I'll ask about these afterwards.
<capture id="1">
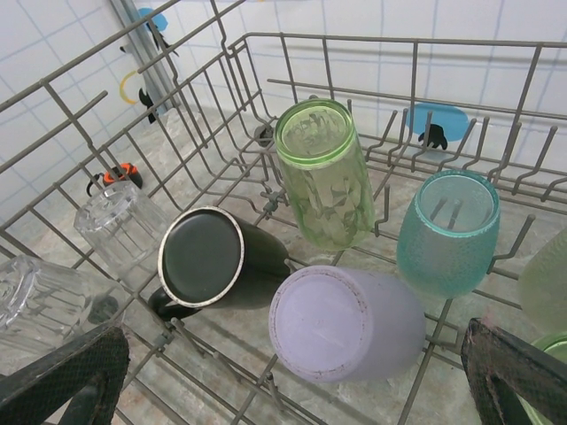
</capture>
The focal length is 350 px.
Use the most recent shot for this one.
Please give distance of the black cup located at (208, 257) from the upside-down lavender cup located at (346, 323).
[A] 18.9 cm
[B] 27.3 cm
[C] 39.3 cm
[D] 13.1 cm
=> D
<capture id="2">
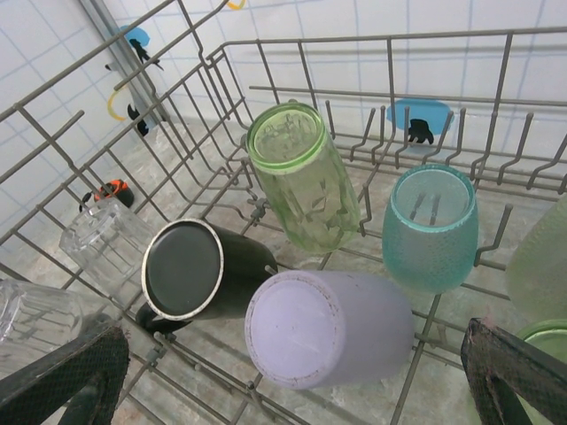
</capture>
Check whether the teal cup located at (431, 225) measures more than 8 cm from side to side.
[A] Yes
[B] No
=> B
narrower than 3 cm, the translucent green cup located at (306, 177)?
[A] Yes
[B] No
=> B
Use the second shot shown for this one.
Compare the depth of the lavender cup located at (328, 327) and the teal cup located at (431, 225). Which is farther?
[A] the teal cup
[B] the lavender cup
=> A
